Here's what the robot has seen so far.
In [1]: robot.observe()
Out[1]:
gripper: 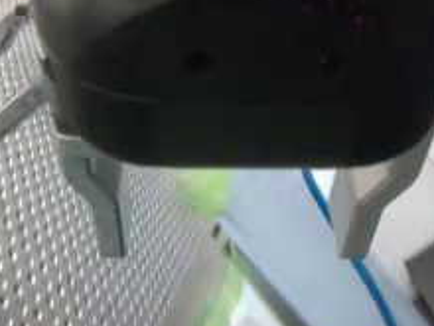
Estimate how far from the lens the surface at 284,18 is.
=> ~75mm
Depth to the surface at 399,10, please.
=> ~75mm
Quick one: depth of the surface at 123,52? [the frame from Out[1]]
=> ~77mm
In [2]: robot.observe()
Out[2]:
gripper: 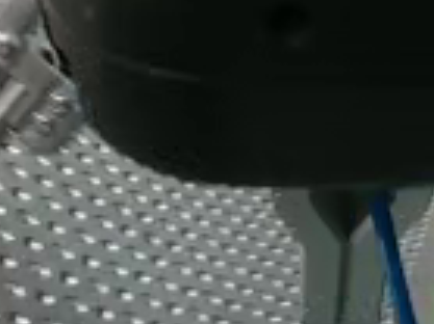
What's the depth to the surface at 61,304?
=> ~370mm
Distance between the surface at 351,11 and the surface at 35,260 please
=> ~317mm
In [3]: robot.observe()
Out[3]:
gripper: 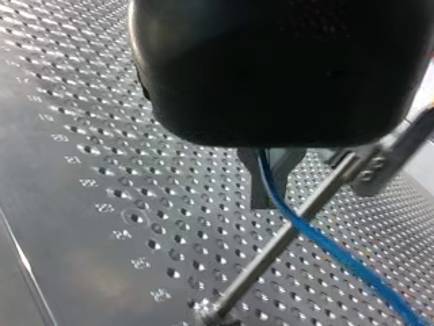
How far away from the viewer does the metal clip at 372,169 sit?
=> ~160mm
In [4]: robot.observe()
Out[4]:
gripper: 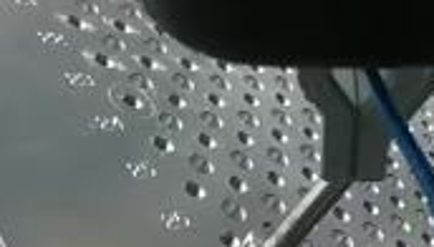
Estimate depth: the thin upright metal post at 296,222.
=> ~222mm
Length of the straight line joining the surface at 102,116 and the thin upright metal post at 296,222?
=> ~70mm
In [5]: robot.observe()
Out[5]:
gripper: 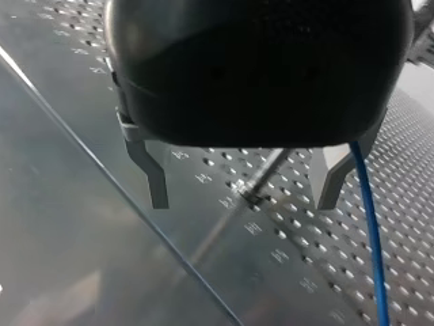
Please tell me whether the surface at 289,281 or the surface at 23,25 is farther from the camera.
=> the surface at 23,25
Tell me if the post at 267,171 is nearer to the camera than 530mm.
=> yes
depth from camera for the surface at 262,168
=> ~232mm
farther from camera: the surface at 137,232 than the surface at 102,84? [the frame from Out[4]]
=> no
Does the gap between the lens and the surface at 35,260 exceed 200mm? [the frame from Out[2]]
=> yes
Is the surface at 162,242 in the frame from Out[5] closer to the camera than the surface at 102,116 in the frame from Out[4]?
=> yes
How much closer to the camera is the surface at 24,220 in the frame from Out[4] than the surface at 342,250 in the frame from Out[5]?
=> 49mm
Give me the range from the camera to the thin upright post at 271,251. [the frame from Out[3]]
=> ~188mm
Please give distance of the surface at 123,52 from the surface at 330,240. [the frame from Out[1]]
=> ~1177mm
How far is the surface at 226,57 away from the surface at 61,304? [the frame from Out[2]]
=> ~302mm
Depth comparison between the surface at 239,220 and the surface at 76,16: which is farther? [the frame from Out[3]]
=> the surface at 76,16
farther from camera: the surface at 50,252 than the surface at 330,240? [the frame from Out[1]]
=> no
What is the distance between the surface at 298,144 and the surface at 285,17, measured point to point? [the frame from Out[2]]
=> ~14mm
